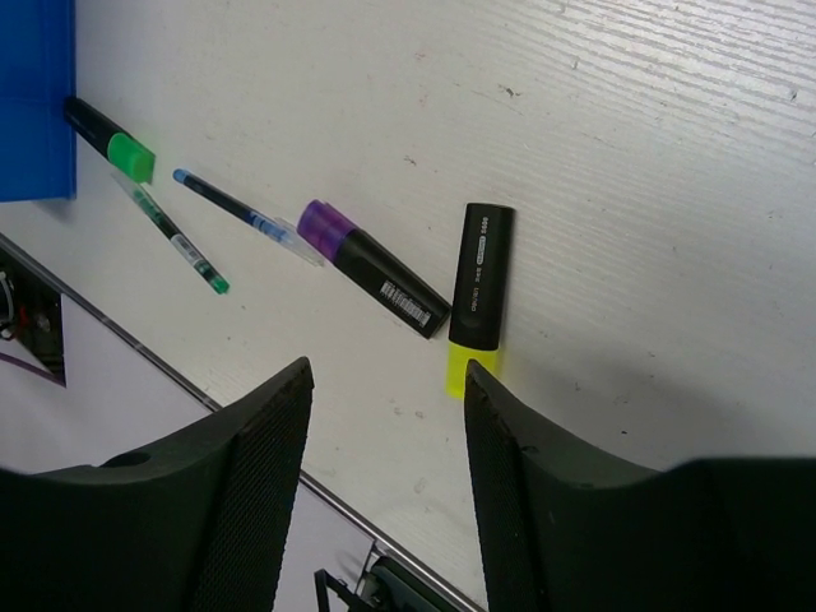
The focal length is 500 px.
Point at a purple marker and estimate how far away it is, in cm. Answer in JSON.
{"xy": [355, 254], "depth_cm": 28.5}
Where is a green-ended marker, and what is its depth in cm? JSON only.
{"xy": [103, 134], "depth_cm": 38.0}
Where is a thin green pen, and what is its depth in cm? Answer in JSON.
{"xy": [137, 194], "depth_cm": 39.0}
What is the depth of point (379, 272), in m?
0.28
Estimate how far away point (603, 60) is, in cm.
20.9
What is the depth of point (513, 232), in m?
0.25
